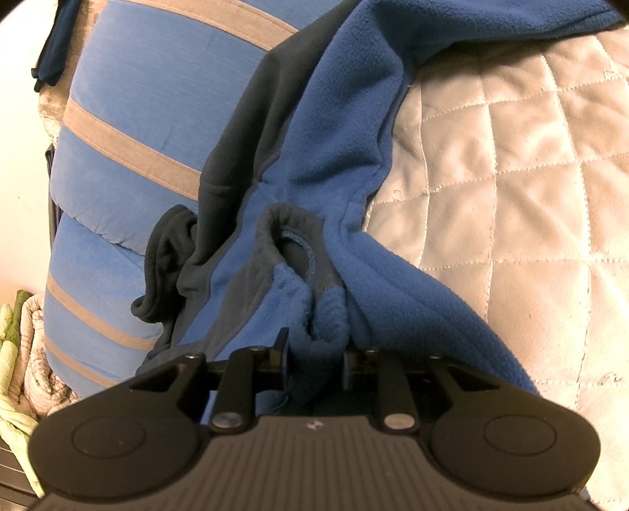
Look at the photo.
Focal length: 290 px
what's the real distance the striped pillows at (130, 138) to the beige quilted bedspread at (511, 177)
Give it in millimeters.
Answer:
414 mm
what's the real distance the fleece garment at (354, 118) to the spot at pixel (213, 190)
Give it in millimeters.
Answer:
174 mm
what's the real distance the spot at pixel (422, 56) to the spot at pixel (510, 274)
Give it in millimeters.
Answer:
143 mm
